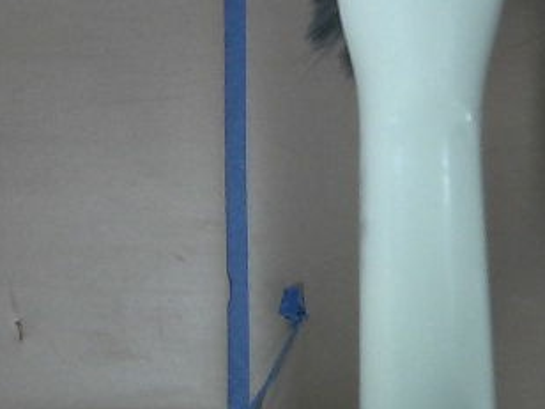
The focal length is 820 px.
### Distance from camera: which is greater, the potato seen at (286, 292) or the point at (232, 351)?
I can't tell, because I don't see any potato.

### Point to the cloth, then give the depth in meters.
I can't find the cloth in this picture.

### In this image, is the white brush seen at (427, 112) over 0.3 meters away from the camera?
No.

